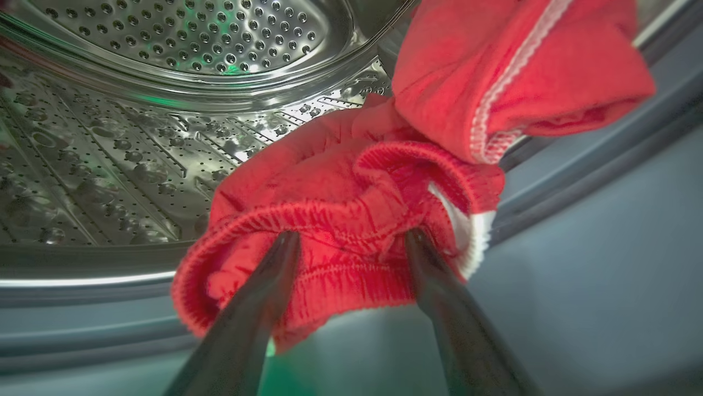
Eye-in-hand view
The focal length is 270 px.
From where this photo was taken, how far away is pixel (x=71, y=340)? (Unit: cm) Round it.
Roughly 10 cm.
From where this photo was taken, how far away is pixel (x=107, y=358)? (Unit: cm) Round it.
Roughly 10 cm.
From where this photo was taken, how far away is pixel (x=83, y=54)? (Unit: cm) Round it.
Roughly 23 cm.
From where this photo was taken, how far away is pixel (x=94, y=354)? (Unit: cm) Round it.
Roughly 10 cm.
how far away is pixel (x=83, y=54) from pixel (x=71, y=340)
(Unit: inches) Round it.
Roughly 10 in.
